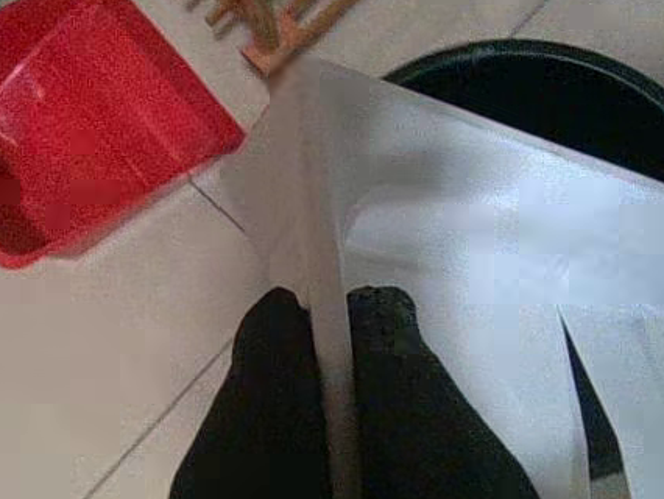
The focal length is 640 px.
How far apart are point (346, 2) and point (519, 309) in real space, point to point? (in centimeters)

51.6 centimeters.

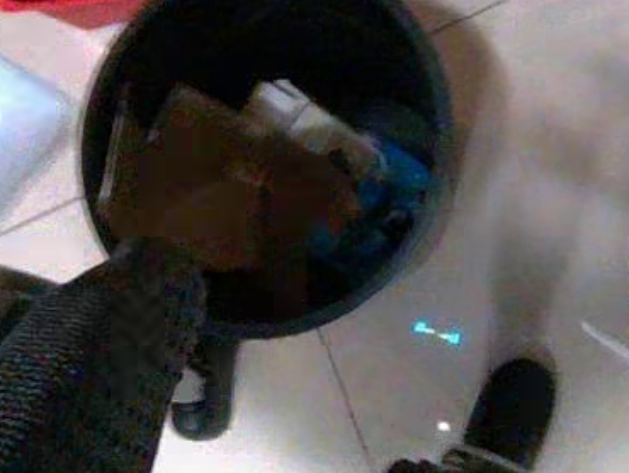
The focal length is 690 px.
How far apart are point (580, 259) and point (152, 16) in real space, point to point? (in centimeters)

41.5 centimeters.

